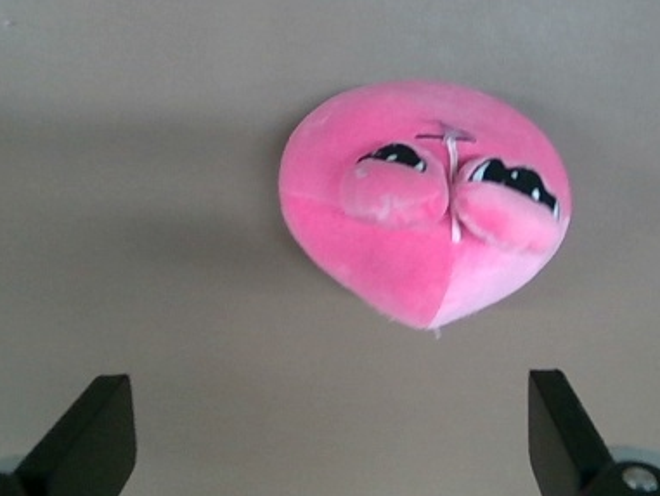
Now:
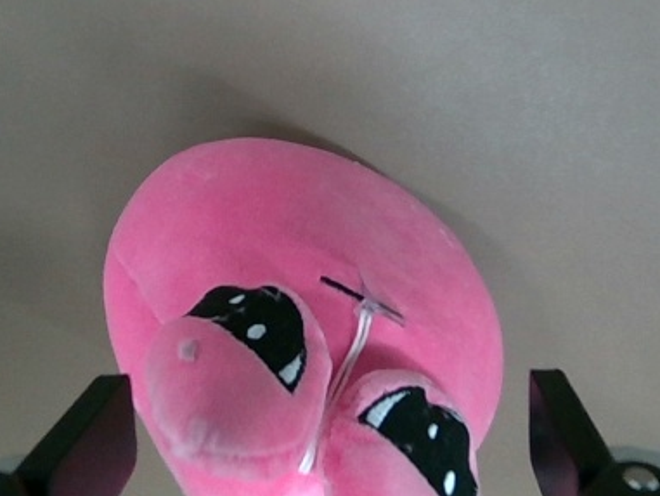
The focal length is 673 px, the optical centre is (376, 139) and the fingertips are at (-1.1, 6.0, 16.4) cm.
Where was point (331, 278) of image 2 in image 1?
[422, 133]
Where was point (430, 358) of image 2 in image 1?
[501, 152]
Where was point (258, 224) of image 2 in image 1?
[366, 126]
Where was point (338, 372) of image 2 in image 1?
[449, 171]
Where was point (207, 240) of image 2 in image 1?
[340, 149]
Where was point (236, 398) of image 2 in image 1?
[397, 181]
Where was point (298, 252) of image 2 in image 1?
[396, 129]
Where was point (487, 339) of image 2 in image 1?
[536, 138]
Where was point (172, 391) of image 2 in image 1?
[363, 191]
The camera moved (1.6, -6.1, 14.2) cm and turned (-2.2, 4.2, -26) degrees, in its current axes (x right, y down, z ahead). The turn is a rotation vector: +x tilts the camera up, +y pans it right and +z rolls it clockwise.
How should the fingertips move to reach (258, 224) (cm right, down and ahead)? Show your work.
In image 1: (366, 126)
Lens distortion: small
Without the rotation = (366, 126) rotated by (2.2, -4.2, 26) degrees = (331, 87)
Shift in y = 87 − 224 = -137 px
Pixels from centre = 87 − 139 = -52 px
Depth = (focal length × move down − pixels from centre × move ahead) / shift = (673 × (-6.1) − (-52) × 14.2) / (-137) = (-4105.3 − (-738.4)) / (-137) = -3366.9 / (-137) = 24.6 cm
Right of the camera = (x − centre x) × depth / focal length = (258 − 376) × 24.6 / 673 = -4.3 cm
Down from the camera = (y − centre y) × depth / focal length = (224 − 139) × 24.6 / 673 = 3.1 cm
Offset = (right, down, depth) − fingertips = (-4.3, 3.1, 24.6) − (-1.1, 6.0, 16.4) = (-3.2, -2.9, 8.2) cm
Between the fingers? no
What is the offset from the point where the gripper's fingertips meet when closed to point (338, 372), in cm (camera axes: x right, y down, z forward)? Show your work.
In image 1: (449, 171)
Lens distortion: small
Without the rotation = (449, 171) rotated by (2.2, -4.2, 26) degrees = (385, 164)
Shift in y = 164 − 372 = -208 px
Pixels from centre = 164 − 139 = 25 px
Depth = (focal length × move down − pixels from centre × move ahead) / shift = (673 × (-6.1) − 25 × 14.2) / (-208) = (-4105.3 − 355) / (-208) = -4460.3 / (-208) = 21.4 cm
Right of the camera = (x − centre x) × depth / focal length = (338 − 376) × 21.4 / 673 = -1.2 cm
Down from the camera = (y − centre y) × depth / focal length = (372 − 139) × 21.4 / 673 = 7.4 cm
Offset = (right, down, depth) − fingertips = (-1.2, 7.4, 21.4) − (-1.1, 6.0, 16.4) = (-0.1, 1.4, 5.0) cm
Between the fingers? no
